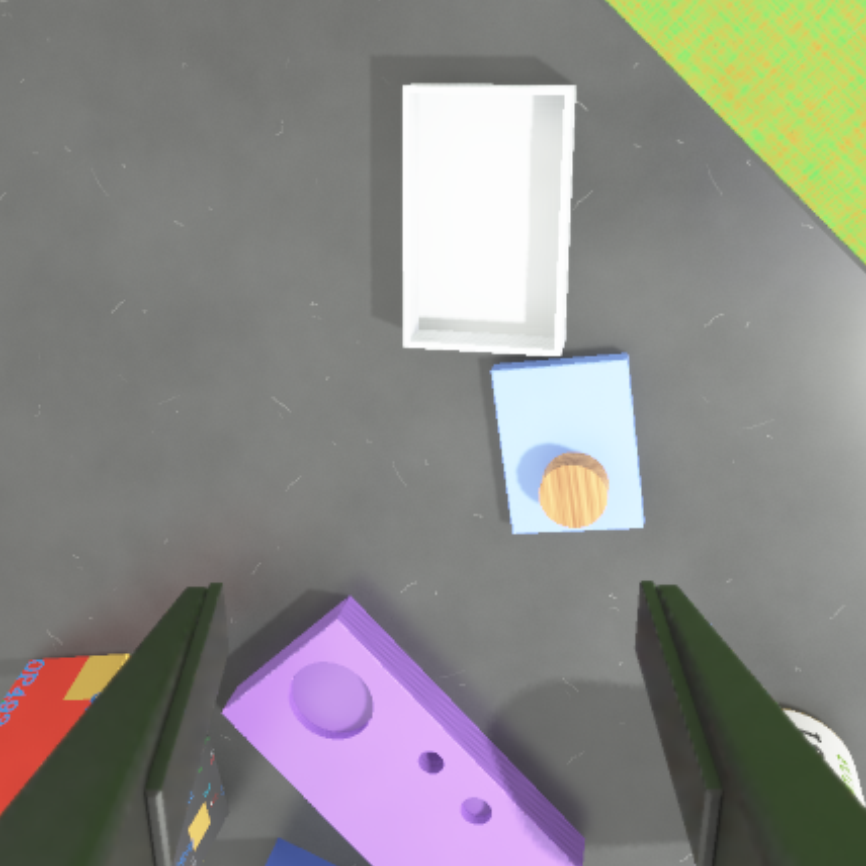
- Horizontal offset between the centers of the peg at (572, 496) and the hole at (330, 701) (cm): 14.5
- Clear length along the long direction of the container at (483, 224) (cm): 9.2
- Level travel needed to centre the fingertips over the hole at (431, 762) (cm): 22.5
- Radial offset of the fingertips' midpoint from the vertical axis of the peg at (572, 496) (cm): 9.0
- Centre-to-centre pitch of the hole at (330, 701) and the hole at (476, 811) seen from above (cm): 7.9
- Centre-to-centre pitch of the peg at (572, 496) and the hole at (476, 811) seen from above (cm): 15.6
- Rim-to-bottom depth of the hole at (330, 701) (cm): 0.5
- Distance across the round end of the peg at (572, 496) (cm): 2.6
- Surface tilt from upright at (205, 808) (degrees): 0
